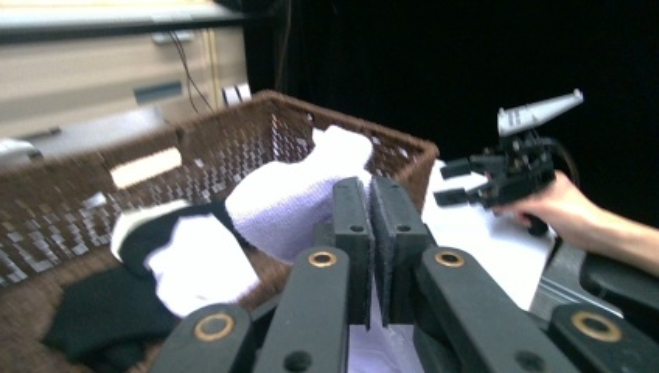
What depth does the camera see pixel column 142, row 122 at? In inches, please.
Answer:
around 84.1 inches
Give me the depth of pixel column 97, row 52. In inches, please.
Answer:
around 50.8 inches
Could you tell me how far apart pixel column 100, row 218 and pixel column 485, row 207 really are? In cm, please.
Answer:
around 42.6 centimeters
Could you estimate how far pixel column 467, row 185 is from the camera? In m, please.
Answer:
around 0.500 meters
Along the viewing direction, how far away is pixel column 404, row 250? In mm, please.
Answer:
around 78 millimeters
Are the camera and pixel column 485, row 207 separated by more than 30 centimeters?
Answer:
yes
